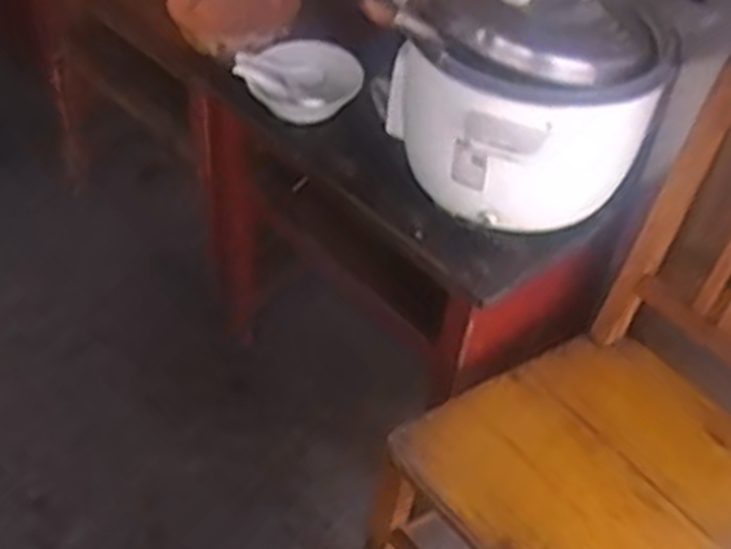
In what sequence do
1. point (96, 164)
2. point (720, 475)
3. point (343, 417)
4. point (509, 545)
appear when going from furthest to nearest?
point (96, 164)
point (343, 417)
point (720, 475)
point (509, 545)

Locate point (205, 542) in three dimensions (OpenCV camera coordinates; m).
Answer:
(-0.248, 0.416, 1.475)

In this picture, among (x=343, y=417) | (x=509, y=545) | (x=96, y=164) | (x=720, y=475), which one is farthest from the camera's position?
(x=96, y=164)

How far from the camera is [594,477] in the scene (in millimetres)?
1161

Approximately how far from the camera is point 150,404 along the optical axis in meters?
1.667

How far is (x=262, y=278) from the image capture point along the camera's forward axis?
177.0 cm

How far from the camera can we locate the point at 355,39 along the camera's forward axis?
1.520m

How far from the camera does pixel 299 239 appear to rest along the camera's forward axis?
1473mm

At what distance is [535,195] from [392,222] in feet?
0.625

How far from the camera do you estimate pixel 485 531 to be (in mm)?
1115

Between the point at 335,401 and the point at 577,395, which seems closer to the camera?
the point at 577,395

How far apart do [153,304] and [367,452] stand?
55.3 cm

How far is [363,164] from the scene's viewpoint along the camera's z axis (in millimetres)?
1314

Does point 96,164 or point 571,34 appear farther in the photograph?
point 96,164

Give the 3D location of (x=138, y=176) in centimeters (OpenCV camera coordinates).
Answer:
(-51.3, -21.9, 216.1)

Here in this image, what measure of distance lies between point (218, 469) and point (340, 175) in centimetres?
55.7

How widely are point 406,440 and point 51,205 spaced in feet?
4.008

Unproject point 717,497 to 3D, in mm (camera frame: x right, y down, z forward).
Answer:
(416, 265, 1166)

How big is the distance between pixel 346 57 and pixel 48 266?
863 mm

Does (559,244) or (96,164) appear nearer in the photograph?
(559,244)

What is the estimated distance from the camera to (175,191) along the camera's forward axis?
2.120 meters

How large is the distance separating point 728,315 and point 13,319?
1.285 m

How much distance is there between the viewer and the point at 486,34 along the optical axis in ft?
3.467
